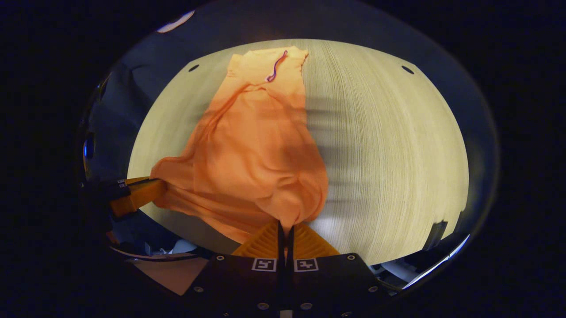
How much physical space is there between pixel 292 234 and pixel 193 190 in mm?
192

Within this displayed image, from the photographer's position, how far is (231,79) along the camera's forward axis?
288 millimetres

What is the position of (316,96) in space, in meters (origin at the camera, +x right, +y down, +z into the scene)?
(0.065, -0.149, 0.249)

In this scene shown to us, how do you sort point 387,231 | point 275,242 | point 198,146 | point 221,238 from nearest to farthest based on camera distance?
point 275,242, point 387,231, point 221,238, point 198,146

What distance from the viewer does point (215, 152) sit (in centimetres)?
22.6

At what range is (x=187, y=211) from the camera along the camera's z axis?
20.2 centimetres

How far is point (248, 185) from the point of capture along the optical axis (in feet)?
0.663

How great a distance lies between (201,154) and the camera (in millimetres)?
229

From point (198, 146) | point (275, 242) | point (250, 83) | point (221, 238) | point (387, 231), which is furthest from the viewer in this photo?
point (250, 83)

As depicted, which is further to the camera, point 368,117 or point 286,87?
point 286,87

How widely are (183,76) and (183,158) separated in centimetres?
50.1

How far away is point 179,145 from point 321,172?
1.015ft

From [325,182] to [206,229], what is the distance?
0.757 ft

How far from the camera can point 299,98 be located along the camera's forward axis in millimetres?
246

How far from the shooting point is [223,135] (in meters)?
0.235

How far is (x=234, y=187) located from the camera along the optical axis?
0.667 ft

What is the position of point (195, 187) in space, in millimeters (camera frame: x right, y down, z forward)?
(-152, 48, 208)

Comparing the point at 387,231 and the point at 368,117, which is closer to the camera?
the point at 387,231

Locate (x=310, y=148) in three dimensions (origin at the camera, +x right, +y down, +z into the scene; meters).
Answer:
(0.040, -0.024, 0.213)

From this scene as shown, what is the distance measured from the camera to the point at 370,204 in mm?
183

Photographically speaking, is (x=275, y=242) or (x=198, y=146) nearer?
(x=275, y=242)

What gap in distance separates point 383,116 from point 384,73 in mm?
210

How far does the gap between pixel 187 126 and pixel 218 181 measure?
196 mm
